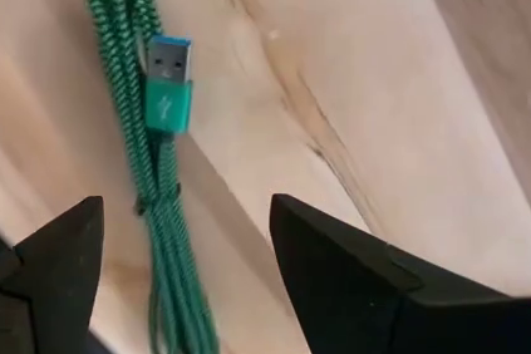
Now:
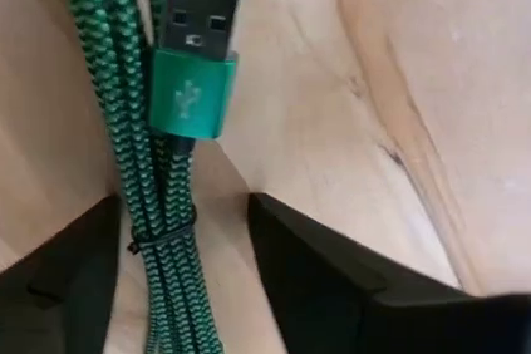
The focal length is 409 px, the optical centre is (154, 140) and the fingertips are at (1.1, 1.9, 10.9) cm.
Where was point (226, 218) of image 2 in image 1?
[206, 198]
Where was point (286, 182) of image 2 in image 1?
[242, 170]
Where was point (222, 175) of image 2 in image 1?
[202, 166]
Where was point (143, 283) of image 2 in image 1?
[148, 242]
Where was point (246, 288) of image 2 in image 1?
[223, 249]
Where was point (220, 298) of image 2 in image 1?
[205, 258]
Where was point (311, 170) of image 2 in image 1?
[259, 161]
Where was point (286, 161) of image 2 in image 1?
[242, 156]
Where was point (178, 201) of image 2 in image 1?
[166, 176]
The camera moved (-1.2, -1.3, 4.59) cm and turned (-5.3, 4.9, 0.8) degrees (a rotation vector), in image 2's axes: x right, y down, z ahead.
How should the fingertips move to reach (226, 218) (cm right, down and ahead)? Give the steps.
In image 1: (206, 198)
Lens distortion: small
With the camera's turn undone = (206, 198) rotated by (5.3, -4.9, -0.8) degrees = (171, 159)
Shift in y = 159 - 218 = -59 px
Pixels from centre = 159 - 140 = 19 px
Depth = (focal length · move down - pixels from centre · move ahead) / shift = (409 · (-1.3) - 19 · 4.59) / (-59) = (-531.7 - 87.21) / (-59) = -618.91 / (-59) = 10.5 cm
Right of the camera = (x - centre x) · depth / focal length = (226 - 154) · 10.5 / 409 = 1.8 cm
Down from the camera = (y - centre y) · depth / focal length = (218 - 140) · 10.5 / 409 = 2.0 cm
From the fingertips = (right, down, depth) - fingertips = (1.8, 2.0, 10.5) - (1.1, 1.9, 10.9) = (0.7, 0.1, -0.4) cm
Would closing now pinch that exact spot? yes
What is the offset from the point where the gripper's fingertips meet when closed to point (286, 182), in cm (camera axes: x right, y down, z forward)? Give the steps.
In image 1: (242, 170)
Lens distortion: small
With the camera's turn undone = (242, 170) rotated by (5.3, -4.9, -0.8) degrees = (206, 131)
Shift in x = 206 - 286 = -80 px
Pixels from centre = 206 - 154 = 52 px
Depth = (focal length · move right - pixels from centre · move ahead) / shift = (409 · (-1.2) - 52 · 4.59) / (-80) = (-490.8 - 238.68) / (-80) = -729.48 / (-80) = 9.1 cm
Right of the camera = (x - centre x) · depth / focal length = (286 - 154) · 9.1 / 409 = 2.9 cm
Down from the camera = (y - centre y) · depth / focal length = (182 - 140) · 9.1 / 409 = 0.9 cm
From the fingertips = (right, down, depth) - fingertips = (2.9, 0.9, 9.1) - (1.1, 1.9, 10.9) = (1.8, -1.0, -1.8) cm
Would closing now pinch that exact spot? maybe
